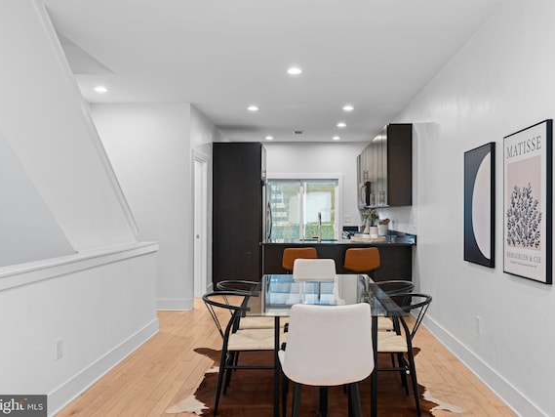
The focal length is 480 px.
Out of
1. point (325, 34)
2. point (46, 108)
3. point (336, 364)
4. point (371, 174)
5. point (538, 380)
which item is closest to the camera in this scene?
point (336, 364)

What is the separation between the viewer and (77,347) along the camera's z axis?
3.32 m

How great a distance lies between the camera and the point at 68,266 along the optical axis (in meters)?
3.19

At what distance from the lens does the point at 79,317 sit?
335 cm

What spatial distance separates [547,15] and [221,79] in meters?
3.22

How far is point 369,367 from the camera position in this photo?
7.52 feet

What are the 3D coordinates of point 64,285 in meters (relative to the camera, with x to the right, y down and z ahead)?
(-1.38, 0.50, 3.16)

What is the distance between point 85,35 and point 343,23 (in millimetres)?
2034

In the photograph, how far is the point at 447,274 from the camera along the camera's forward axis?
4.45m

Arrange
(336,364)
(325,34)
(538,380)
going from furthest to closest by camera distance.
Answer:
(325,34) > (538,380) > (336,364)

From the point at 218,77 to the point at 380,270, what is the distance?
2.97 meters

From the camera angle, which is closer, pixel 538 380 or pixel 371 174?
pixel 538 380

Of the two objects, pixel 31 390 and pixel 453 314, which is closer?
pixel 31 390

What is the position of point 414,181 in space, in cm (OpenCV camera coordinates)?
(165, -33, 577)

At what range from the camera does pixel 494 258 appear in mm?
3312

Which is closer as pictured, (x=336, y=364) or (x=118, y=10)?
(x=336, y=364)

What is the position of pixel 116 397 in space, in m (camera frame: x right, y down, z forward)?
(-1.09, 1.28, 3.29)

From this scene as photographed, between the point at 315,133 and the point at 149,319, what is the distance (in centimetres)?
475

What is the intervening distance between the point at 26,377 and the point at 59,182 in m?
1.27

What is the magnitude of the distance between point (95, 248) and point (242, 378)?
1569 mm

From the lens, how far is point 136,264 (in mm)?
4478

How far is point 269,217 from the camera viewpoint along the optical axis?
27.6 feet

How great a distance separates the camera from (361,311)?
2.22 meters
